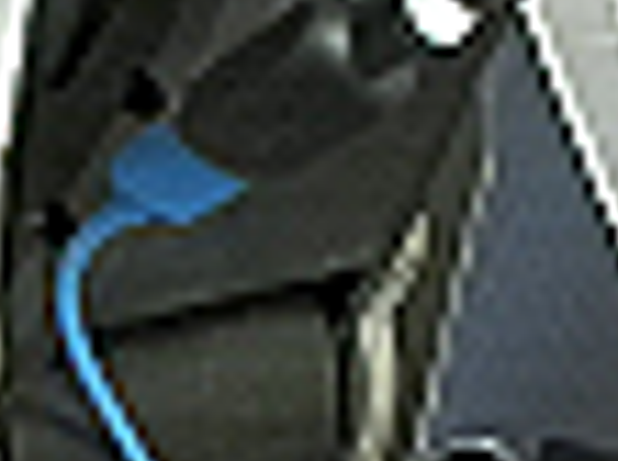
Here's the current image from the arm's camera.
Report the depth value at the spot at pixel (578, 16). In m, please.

1.181

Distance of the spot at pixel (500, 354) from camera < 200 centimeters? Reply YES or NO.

YES

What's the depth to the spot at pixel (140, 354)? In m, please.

0.236

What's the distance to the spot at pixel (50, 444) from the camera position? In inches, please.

8.4

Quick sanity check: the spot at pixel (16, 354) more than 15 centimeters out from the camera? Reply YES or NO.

YES

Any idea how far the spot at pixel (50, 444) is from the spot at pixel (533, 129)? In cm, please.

109.7

